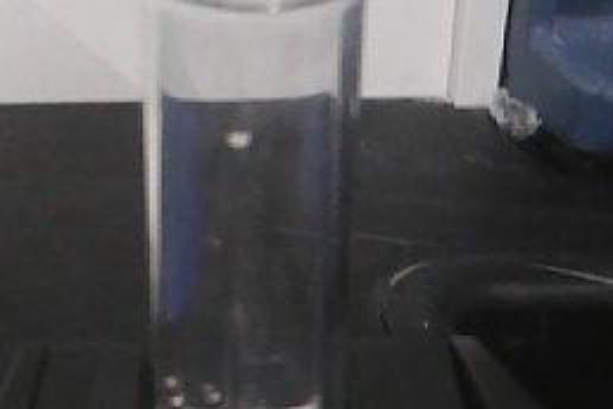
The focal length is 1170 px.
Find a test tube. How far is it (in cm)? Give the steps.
Location: (255, 10)
Opposite edges: (153, 325), (340, 325)
Apparent size = 340 - 153 = 187 px
Actual size ≈ 1.7 cm
Distance = focal length × actual size / apparent size = 1170 × 1.7 / 187 = 10.6 cm
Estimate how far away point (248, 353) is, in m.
0.105
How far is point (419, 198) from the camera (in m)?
0.557
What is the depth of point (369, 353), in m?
0.105
